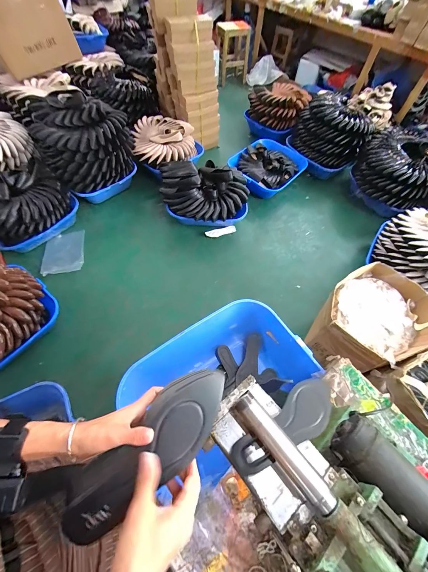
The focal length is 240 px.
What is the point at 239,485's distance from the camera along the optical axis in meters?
0.531

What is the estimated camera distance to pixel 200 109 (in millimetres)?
1825

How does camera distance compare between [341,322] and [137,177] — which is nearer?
[341,322]

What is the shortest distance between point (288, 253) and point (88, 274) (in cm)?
143.9

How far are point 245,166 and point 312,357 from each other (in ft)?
5.309

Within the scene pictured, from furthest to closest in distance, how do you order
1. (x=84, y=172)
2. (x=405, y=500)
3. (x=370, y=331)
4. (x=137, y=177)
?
(x=137, y=177) → (x=84, y=172) → (x=370, y=331) → (x=405, y=500)

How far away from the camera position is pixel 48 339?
4.519ft

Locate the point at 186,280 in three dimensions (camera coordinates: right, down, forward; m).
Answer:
(-0.192, -0.042, 1.682)

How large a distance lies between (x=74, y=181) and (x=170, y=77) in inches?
41.44

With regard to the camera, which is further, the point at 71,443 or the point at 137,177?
the point at 137,177

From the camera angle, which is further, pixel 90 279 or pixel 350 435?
pixel 90 279

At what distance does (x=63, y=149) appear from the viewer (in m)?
1.506

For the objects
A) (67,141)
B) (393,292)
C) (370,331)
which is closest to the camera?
(370,331)

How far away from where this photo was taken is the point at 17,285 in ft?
3.858

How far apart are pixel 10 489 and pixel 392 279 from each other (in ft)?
4.729

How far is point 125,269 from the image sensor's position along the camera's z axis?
180.9 cm

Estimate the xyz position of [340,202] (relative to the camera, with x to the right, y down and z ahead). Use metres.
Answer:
(1.067, -0.704, 1.996)

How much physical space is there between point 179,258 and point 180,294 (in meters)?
0.305

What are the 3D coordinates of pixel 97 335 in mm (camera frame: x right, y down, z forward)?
(-712, 298, 1470)

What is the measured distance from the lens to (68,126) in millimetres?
1514

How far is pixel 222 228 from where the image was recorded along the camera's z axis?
1.746 metres

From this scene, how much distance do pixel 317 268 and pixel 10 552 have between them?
5.718 ft

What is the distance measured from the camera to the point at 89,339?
1456 millimetres
